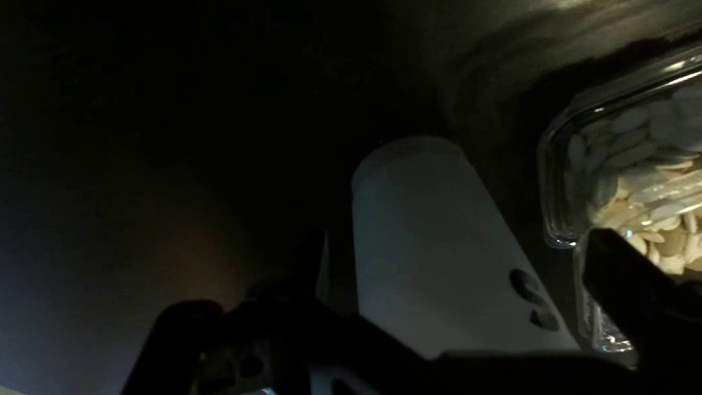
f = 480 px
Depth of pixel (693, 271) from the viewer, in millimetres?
253 millimetres
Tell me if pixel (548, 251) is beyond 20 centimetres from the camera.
yes
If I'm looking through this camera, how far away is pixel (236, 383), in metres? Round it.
0.12 metres
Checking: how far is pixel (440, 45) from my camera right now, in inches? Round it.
7 inches
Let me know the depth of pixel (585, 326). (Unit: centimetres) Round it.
25 centimetres
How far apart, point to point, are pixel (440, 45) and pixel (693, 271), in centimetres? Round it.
19 centimetres
